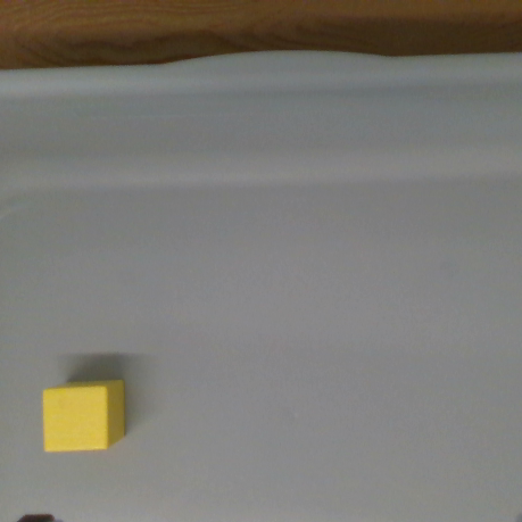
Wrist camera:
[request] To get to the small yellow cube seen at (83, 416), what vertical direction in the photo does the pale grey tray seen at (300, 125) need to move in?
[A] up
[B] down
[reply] B
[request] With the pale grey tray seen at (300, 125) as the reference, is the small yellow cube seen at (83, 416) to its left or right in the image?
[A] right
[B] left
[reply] B
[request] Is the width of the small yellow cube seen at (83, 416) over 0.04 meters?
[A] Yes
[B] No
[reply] A
